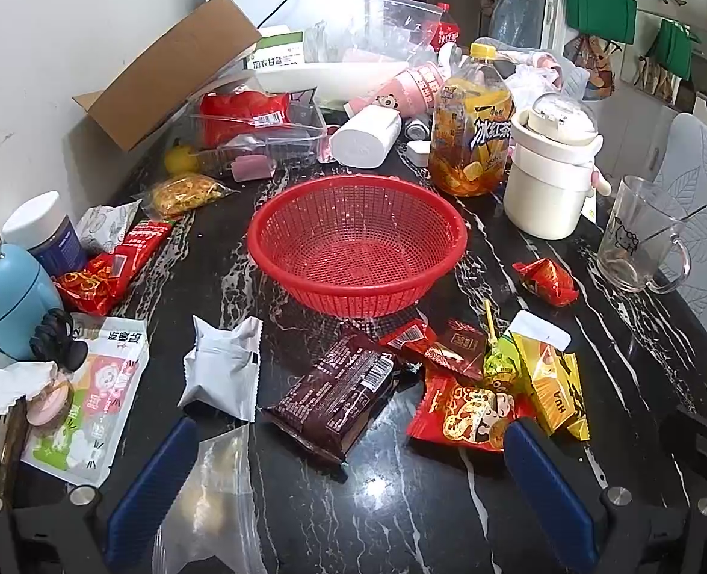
Query: Depth to the spot at (389,314), please. Report lengths in inches. Format: JSON
Result: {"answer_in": 11.9}
Query: How far is the spot at (449,498) located from the spot at (93,212) (inches)? Format: JSON
Result: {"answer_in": 18.6}
Query: Depth-wise, the spot at (449,498) or the spot at (461,221): which comes first? Format: JSON
Result: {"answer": "spot at (449,498)"}
Query: Give me the depth of the spot at (93,212). Report lengths in inches. Format: JSON
Result: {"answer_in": 14.5}
Query: What's the z-distance of the spot at (363,310) from the camera (inches)? Format: JSON
Result: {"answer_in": 10.4}
Query: How far off is the spot at (425,478) from whoever took this picture (inches)? Format: JSON
Result: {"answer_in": 7.9}
Query: the spot at (574,297) further than 8 in from cam
Format: JSON
Result: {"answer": true}
Query: Measure the straight-line distance from the spot at (425,478) to the spot at (574,297). Report lengths in inches. Format: JSON
Result: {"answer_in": 8.6}
